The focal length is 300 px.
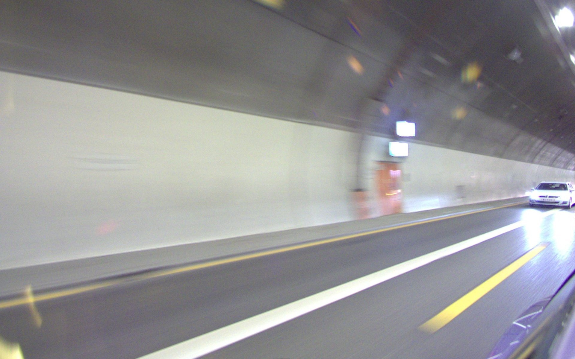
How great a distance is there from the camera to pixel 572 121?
25.7 meters

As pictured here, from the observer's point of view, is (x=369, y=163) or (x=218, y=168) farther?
(x=369, y=163)

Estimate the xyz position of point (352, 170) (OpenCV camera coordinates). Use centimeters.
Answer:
(247, -18, 1060)

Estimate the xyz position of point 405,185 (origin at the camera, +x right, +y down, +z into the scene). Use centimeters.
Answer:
(539, 41, 1311)

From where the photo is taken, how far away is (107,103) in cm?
559

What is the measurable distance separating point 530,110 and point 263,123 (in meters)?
19.7

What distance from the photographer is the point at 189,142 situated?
674 cm

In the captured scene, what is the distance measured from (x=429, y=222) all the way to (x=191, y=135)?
8144mm

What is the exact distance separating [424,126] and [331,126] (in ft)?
19.3

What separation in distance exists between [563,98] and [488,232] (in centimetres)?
1772

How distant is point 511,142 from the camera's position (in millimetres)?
21255

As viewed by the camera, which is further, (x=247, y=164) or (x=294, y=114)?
(x=294, y=114)

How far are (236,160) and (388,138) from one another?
6924 mm

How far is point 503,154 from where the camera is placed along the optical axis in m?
21.6

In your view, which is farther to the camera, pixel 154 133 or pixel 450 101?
pixel 450 101

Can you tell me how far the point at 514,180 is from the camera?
24.5 m

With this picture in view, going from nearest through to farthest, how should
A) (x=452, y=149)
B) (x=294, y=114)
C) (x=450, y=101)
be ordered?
(x=294, y=114) < (x=450, y=101) < (x=452, y=149)

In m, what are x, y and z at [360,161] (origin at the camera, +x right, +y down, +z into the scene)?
(2.74, -0.49, 10.66)

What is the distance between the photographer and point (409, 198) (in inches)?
517

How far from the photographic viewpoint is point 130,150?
19.6 feet

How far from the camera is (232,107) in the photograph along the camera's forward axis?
717 cm

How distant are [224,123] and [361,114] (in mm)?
5094

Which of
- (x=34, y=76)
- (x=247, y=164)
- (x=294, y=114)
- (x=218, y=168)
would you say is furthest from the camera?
(x=294, y=114)
